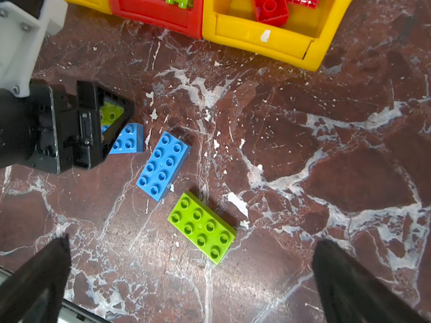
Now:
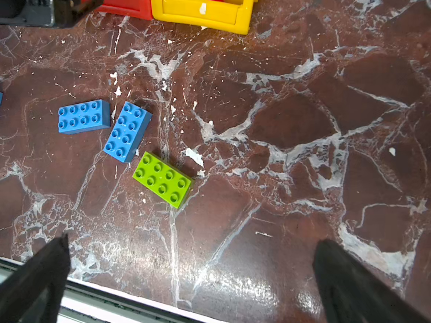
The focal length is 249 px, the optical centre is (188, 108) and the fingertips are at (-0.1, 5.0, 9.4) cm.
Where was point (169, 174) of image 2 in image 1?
[210, 225]
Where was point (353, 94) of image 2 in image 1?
out of view
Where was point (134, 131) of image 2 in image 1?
[172, 167]
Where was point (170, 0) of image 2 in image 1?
[226, 21]
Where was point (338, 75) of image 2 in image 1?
[425, 132]
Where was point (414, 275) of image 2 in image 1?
out of view
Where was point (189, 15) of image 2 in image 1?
[247, 40]
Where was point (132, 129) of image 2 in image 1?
[170, 165]
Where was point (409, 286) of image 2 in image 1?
out of view
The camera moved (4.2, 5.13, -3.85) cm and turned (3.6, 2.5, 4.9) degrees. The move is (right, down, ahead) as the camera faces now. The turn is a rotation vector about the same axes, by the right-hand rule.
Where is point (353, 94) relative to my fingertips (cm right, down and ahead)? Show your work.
In image 1: out of view, so can't triangulate
Depth ≈ 26.6 cm
Right of the camera ≈ 17.8 cm
Down from the camera ≈ -1.3 cm
Offset = (right, down, depth) − fingertips = (17.8, -1.3, 26.6) − (-0.1, 5.0, 9.4) = (17.9, -6.3, 17.2) cm
If I closed now, would that point be between the fingertips? no
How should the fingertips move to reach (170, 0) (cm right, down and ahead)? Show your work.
In image 1: (226, 21)
Lens distortion: small
Corrected for the turn = (226, 21) rotated by (-3.6, -2.5, -4.9) degrees = (208, 36)
Disparity in x = 208 − 170 = 38 px
Pixels from centre = 208 − 188 = 20 px
Depth = (focal length × move right − pixels from centre × move ahead) / disparity = (249 × 4.2 − 20 × (-3.85)) / 38 = (1045.8 − (-77)) / 38 = 1122.8 / 38 = 29.5 cm
Right of the camera ≈ -2.1 cm
Down from the camera ≈ -12.0 cm
Offset = (right, down, depth) − fingertips = (-2.1, -12.0, 29.5) − (-0.1, 5.0, 9.4) = (-2.0, -17.0, 20.1) cm
If I closed now, would that point be between the fingertips? no
